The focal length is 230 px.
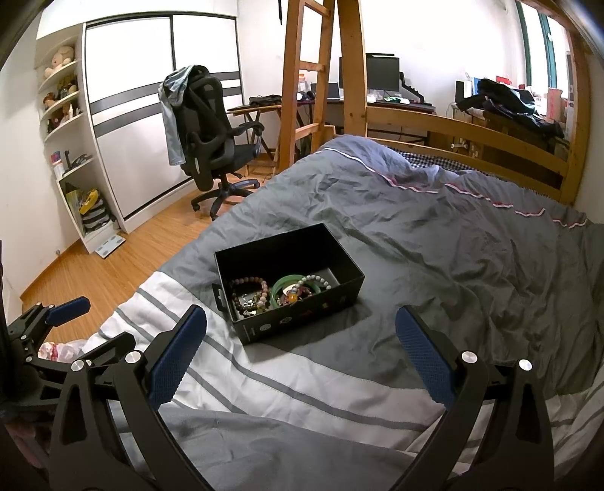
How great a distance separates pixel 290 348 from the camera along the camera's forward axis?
0.887 feet

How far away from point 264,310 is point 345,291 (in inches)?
4.53

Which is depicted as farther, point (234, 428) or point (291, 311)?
point (291, 311)

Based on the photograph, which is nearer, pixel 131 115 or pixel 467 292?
pixel 467 292

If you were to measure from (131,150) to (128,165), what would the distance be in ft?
0.445

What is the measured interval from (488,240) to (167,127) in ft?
5.093

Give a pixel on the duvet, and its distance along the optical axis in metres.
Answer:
(453, 246), 0.368 metres

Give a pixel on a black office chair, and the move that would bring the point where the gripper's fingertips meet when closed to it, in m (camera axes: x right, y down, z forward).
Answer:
[211, 128], offset (-0.569, -0.764, 1.128)

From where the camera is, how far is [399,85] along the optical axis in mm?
1481

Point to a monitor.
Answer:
[381, 71]

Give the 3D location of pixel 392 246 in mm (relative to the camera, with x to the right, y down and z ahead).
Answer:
(161, 4, 397)

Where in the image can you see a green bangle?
(287, 281)

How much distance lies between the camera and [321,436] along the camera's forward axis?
164mm

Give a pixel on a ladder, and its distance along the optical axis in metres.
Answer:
[321,76], 0.780 metres

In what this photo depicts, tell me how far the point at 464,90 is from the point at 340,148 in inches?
63.26

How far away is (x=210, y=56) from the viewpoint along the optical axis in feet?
5.615

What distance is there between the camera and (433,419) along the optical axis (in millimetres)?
171

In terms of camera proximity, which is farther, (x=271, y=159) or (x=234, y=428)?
(x=271, y=159)

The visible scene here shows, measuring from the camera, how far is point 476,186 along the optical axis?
0.514 m

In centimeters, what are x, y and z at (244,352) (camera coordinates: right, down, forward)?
(-7.3, 13.6, 26.6)

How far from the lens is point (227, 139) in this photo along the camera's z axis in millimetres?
1315

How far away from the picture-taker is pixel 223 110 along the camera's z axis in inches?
46.77

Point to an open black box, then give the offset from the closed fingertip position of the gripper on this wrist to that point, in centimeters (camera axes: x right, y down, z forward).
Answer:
(302, 321), offset (-0.2, 6.4, 16.4)
